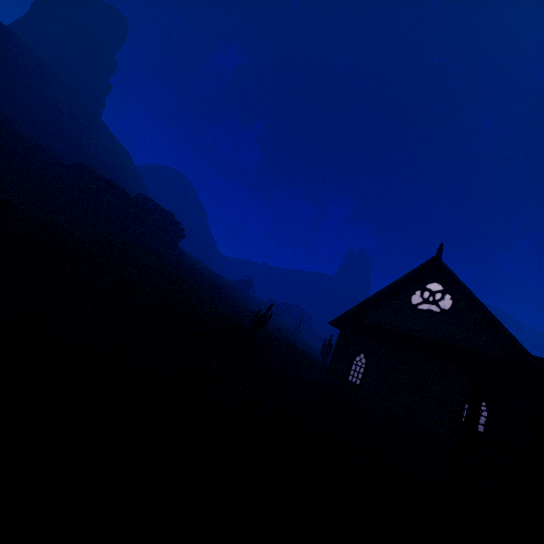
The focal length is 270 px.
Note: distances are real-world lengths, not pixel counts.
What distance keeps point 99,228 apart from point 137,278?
11.6 m

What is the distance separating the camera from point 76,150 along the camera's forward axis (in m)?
45.1

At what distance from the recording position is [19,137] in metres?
29.5

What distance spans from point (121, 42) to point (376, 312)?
8397 centimetres

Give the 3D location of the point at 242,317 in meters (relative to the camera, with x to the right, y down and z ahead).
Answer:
(-3.35, 5.19, 31.05)

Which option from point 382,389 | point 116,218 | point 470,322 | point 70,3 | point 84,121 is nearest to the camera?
point 470,322

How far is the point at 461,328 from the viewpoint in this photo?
45.1ft

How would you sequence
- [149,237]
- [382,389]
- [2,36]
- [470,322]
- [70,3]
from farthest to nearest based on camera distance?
[70,3], [2,36], [149,237], [382,389], [470,322]

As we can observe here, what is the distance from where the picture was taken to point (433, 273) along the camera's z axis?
15477mm

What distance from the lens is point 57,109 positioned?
45781mm

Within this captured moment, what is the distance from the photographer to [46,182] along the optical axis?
82.8 ft

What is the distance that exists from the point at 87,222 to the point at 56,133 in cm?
2993

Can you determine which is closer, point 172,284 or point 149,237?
point 172,284

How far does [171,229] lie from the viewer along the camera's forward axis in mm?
42406

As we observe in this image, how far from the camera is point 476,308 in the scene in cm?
1366

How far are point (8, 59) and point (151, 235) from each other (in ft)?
117

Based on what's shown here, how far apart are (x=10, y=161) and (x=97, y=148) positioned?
3299cm

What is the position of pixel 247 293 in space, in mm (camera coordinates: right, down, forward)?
(-6156, 5508, 69125)

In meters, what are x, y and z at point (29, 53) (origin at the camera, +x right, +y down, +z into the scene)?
(-39.37, -35.37, 44.12)

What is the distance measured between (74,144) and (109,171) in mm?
6970

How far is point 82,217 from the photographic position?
83.0 ft

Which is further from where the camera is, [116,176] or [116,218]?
[116,176]

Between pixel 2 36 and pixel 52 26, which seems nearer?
pixel 2 36
